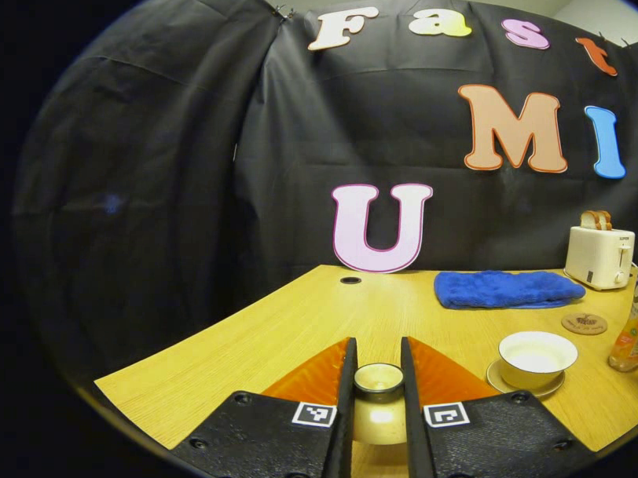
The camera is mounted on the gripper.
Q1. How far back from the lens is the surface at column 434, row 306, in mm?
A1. Depth: 427mm.

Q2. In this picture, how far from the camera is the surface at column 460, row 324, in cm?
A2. Approximately 33.7cm.

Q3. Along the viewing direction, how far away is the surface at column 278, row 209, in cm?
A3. 76.2cm, roughly.

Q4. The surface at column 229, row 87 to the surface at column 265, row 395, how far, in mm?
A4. Straight line: 827mm.

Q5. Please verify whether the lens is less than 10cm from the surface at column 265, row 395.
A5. Yes.

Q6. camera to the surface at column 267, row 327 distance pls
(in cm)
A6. It's about 36.8cm away.

